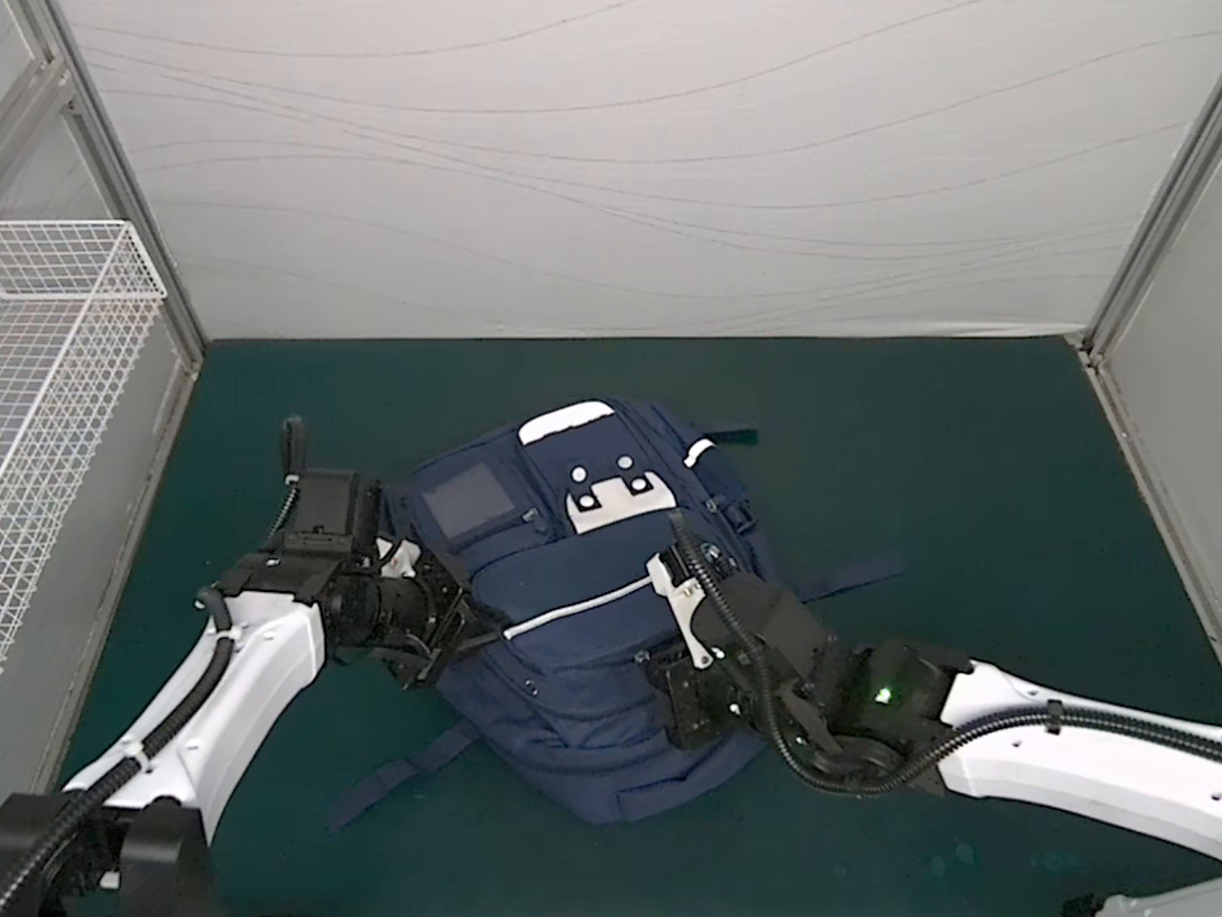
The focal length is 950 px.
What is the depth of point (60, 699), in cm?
98.0
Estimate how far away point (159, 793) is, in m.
0.446
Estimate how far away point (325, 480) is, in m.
0.703
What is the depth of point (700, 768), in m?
0.835
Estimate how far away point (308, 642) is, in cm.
59.4
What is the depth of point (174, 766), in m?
0.461
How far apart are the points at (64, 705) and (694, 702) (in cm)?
68.9
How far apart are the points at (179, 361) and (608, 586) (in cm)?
73.0
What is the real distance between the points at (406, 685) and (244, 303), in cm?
66.1
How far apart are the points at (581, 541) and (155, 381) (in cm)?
65.5
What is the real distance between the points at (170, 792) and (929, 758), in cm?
39.6
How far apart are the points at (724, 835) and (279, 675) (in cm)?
46.1
